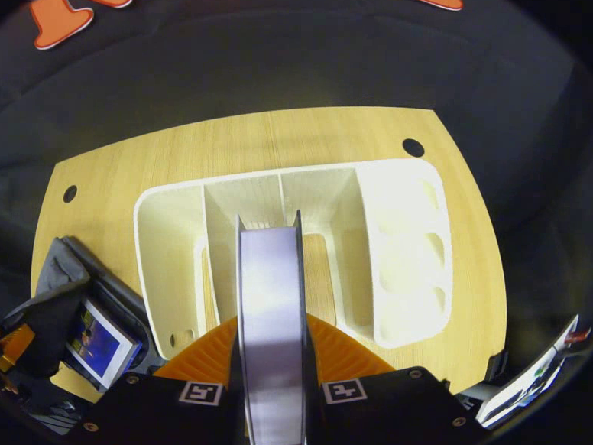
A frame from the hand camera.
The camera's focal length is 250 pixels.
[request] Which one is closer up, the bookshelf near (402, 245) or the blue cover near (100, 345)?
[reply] the bookshelf
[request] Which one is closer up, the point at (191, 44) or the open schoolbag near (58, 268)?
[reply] the point at (191, 44)
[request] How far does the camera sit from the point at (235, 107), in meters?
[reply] 0.470 m
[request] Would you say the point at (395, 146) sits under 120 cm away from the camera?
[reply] yes
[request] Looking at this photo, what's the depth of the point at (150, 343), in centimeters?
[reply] 31.4 cm
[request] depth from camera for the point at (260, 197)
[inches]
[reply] 10.9 in
